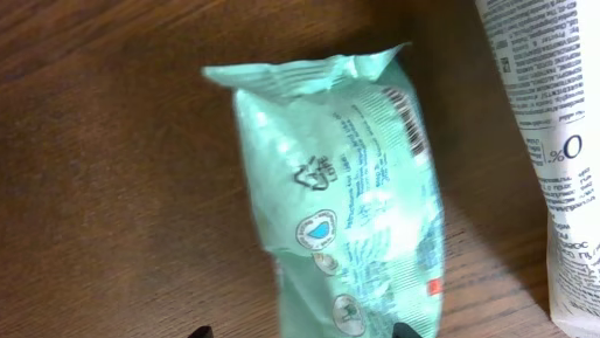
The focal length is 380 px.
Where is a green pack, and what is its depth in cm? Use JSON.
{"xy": [344, 194], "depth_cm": 10.1}
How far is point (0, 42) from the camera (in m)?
0.13
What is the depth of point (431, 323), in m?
0.13
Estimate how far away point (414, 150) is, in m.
0.11
